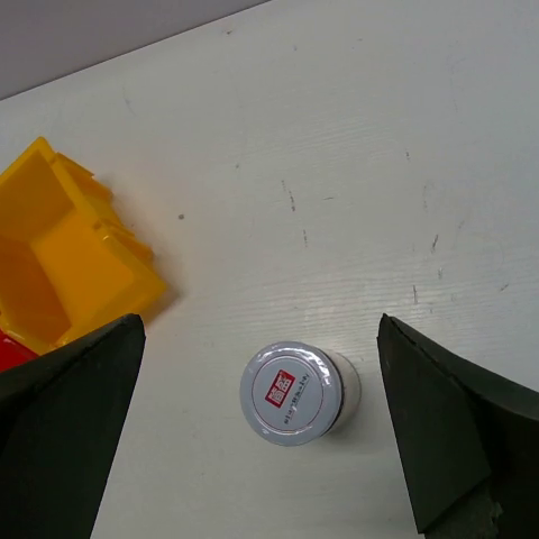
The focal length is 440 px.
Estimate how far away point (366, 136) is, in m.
0.385
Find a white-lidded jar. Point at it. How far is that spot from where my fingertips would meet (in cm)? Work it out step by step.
Where the fingertips would meet: at (260, 325), depth ≈ 14.9 cm
White-lidded jar: at (299, 387), depth ≈ 26.0 cm
Forward = object depth - fingertip depth = 26.0 - 14.9 = 11.1 cm
Right of the fingertips ≈ 1.8 cm
Down from the fingertips ≈ 4.9 cm
Straight-line distance = √(forward² + right² + down²) = √(11.1² + 1.8² + 4.9²) = 12.3 cm
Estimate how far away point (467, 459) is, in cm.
8.2
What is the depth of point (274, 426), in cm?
25.9
